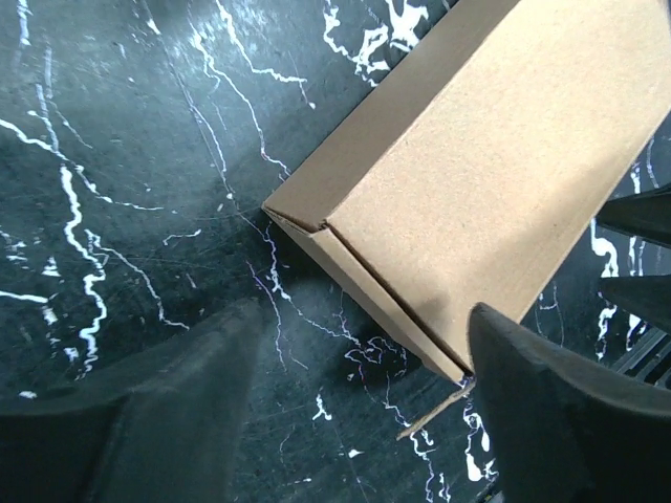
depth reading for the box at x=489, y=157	6.2 inches
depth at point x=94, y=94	5.7 inches
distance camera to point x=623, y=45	7.2 inches
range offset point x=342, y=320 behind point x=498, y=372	3.6 inches
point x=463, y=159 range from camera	6.0 inches
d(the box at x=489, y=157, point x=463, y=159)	0.5 inches
